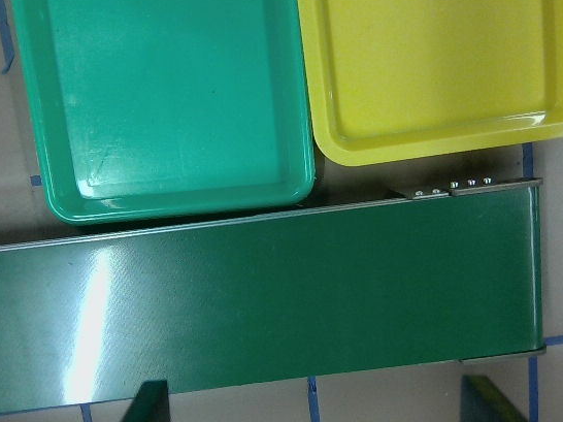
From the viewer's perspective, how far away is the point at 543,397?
1.711ft

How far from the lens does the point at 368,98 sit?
18.09 inches

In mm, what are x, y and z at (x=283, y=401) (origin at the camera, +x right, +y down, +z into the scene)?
(2, 205, 514)

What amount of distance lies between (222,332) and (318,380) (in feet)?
0.473

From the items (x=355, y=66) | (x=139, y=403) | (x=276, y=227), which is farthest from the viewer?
(x=355, y=66)

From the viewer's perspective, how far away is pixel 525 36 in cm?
45.3

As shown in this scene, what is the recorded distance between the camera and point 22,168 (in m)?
0.466

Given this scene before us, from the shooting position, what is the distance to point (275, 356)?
431mm

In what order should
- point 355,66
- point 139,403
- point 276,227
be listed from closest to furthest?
point 139,403
point 276,227
point 355,66

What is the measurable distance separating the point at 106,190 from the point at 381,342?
297 millimetres

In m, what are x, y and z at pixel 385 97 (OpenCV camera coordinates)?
(0.099, -0.108, 0.460)

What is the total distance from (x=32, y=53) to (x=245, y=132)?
0.666 ft

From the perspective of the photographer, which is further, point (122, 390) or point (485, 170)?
point (485, 170)

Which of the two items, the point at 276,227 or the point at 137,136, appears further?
the point at 137,136

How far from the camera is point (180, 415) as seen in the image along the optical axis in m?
0.514

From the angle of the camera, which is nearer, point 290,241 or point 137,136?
point 290,241

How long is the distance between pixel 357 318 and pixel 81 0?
382mm

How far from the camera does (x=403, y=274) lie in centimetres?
42.1

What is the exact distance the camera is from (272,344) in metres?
0.429

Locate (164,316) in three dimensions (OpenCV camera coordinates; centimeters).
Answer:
(-10.4, 9.3, 42.3)

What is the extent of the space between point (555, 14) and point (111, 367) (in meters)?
0.518

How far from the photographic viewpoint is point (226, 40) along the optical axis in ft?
1.467

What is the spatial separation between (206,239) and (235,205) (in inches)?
2.11
